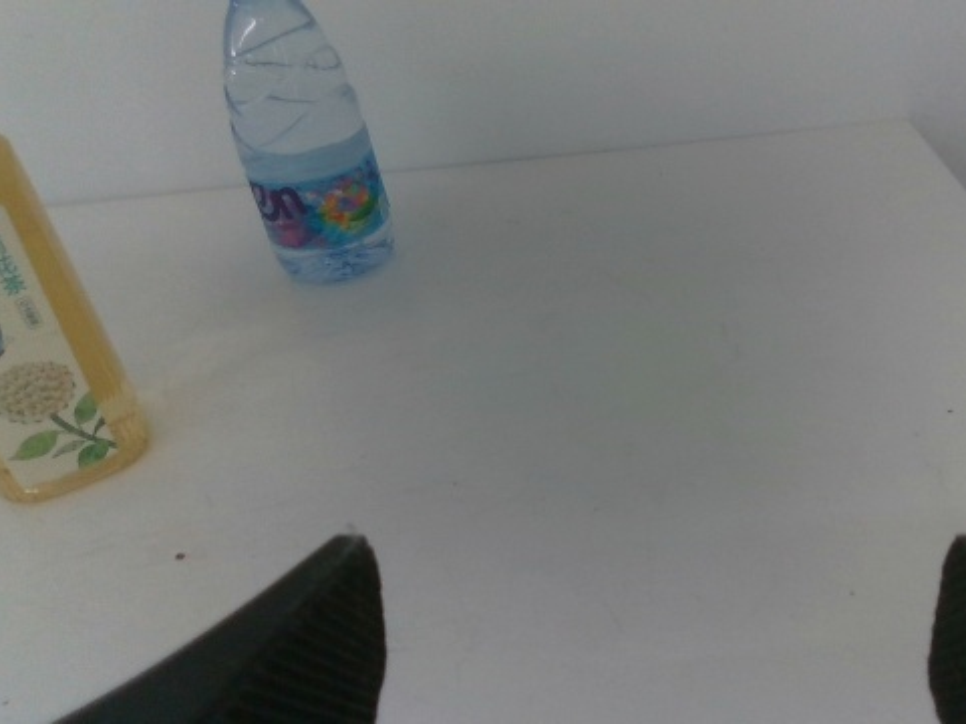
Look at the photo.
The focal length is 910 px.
lateral gap to the yellowish tea bottle @ (25,344) ... Left 223 mm
TCP to the yellowish tea bottle @ (25,344) along tool axis ... 216 mm
